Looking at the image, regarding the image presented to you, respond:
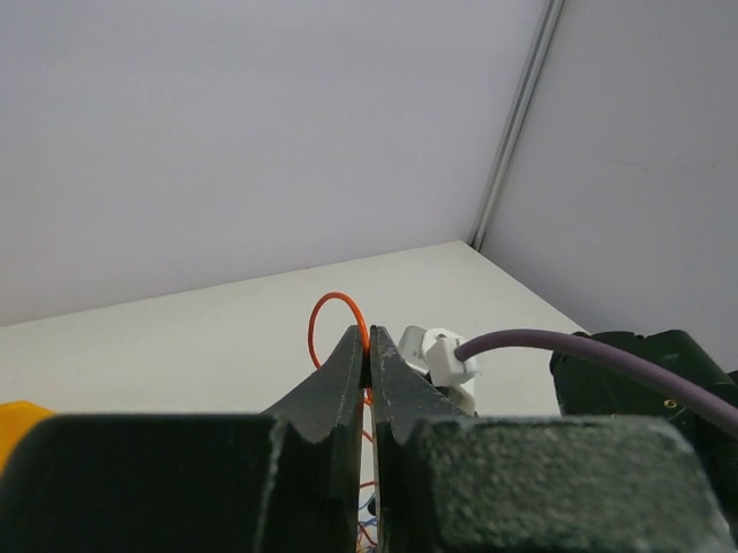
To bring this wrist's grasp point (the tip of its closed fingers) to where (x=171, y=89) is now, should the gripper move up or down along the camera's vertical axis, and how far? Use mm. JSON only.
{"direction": "up", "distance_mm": 263}

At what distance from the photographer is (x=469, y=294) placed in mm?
869

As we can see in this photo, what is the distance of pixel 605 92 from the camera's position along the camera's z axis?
767 millimetres

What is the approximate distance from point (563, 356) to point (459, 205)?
2.681 ft

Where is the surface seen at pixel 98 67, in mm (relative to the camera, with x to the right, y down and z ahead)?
(-302, -249, 506)

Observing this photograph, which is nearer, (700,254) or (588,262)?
(700,254)

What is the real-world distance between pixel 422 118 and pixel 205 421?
2.717 feet

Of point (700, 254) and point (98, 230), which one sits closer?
point (98, 230)

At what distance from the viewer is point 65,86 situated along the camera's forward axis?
1.643ft

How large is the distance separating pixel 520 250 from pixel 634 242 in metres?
0.243

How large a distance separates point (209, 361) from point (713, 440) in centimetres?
57.2

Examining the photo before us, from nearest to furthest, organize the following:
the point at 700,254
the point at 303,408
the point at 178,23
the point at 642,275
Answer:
the point at 303,408 → the point at 178,23 → the point at 700,254 → the point at 642,275

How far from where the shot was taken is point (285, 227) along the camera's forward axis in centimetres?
77.2

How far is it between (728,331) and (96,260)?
948 millimetres

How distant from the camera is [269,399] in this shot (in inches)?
23.00

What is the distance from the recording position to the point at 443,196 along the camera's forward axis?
0.941 meters

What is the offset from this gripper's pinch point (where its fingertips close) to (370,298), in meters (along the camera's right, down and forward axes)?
(0.010, 0.004, 0.653)

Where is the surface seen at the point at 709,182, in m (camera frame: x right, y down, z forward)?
(0.521, -0.158, 0.669)

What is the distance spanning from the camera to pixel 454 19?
0.713 metres

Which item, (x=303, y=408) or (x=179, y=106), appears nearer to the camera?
(x=303, y=408)

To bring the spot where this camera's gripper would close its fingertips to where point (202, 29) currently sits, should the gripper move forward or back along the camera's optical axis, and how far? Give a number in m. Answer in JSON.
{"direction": "forward", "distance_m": 0.389}

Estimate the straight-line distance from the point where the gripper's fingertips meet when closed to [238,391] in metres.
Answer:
0.483

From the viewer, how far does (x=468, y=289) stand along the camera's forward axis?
2.889 ft

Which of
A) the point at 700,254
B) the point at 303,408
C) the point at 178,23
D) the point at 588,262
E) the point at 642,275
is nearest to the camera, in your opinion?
the point at 303,408

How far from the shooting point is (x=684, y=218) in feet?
2.316

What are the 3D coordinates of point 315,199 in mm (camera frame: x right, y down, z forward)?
(-87, -149, 774)

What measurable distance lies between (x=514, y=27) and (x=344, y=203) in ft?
1.425
